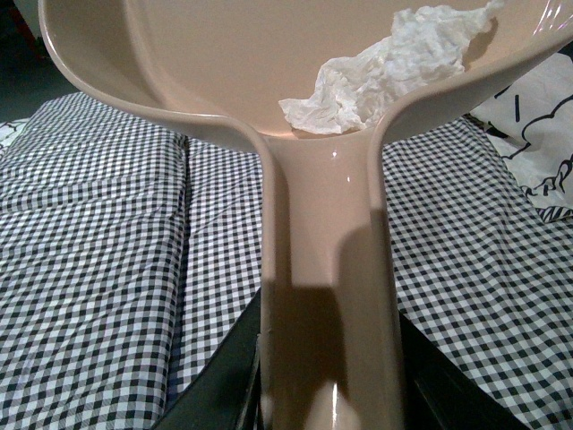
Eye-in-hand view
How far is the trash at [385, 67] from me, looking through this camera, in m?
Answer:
Approximately 0.143m.
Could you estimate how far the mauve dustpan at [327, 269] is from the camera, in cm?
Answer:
Estimated at 8.8cm.
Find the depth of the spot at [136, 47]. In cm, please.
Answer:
The spot at [136, 47] sits about 18.4cm away.
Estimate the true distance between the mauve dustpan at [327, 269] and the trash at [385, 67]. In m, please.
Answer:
Somewhere around 0.096m.
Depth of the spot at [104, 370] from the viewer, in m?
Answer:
Depth: 0.490m.
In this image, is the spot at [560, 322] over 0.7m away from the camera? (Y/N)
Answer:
N
